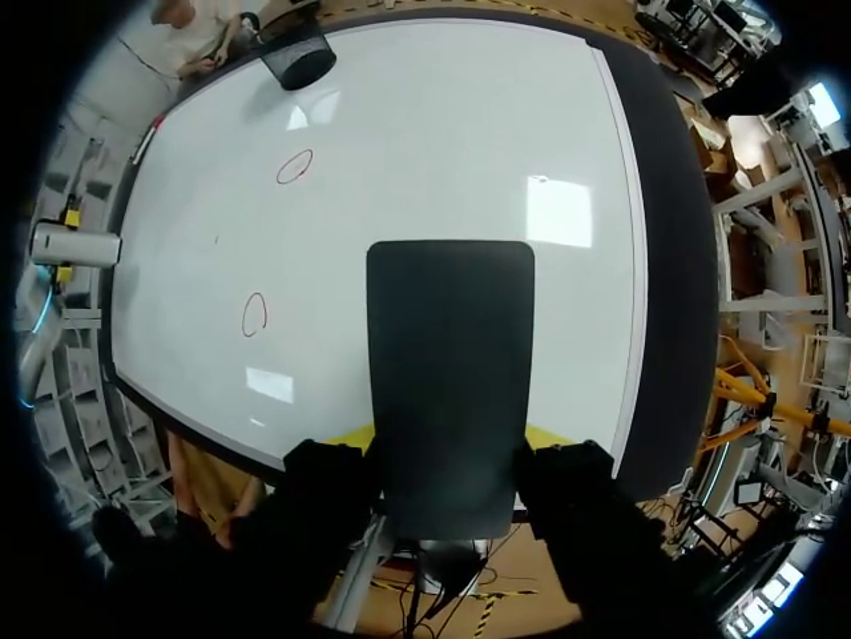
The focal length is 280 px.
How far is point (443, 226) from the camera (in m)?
0.22
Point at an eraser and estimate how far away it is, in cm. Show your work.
Pixel: (450, 378)
Opposite edges: (371, 390), (528, 390)
Apparent size = 528 - 371 = 157 px
True size ≈ 5.0 cm
Distance from the camera = focal length · true size / apparent size = 280 · 5.0 / 157 = 8.9 cm
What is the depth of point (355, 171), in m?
0.22
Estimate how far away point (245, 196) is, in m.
0.23
